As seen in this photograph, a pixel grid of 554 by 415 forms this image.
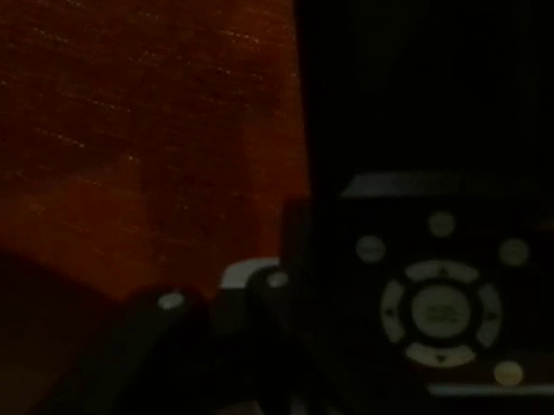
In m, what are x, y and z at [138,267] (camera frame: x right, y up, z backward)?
(-0.080, -0.035, -0.401)

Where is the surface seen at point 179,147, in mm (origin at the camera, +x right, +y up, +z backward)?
(-51, 32, -360)

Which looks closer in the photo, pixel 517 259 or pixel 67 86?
pixel 517 259

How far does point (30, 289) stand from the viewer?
588 millimetres

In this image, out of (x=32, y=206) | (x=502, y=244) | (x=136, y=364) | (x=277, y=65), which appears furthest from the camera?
(x=32, y=206)

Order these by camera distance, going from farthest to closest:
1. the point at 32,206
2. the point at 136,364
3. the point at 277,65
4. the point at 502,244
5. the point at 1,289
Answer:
the point at 1,289 > the point at 32,206 > the point at 277,65 > the point at 502,244 > the point at 136,364

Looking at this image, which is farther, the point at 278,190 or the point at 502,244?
the point at 278,190

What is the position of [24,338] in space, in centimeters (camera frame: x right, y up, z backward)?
(-20.6, -10.7, -57.4)

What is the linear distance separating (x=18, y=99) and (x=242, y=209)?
13.4cm

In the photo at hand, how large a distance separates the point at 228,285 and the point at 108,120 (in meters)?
0.246

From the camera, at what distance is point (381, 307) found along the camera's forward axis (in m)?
0.146

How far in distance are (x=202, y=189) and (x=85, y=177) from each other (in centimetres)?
6.6

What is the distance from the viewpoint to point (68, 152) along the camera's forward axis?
14.58 inches

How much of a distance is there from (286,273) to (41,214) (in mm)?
300

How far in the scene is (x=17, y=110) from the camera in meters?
0.368

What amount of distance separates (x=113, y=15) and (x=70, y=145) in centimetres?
7.3

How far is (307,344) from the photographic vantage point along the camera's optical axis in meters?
0.099

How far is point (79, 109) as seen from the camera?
14.22 inches

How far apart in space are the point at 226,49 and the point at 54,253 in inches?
6.56

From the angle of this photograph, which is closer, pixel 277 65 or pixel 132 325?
pixel 132 325

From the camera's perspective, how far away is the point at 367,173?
5.55 inches

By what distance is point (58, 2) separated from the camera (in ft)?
1.181

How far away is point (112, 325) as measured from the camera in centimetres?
11.3
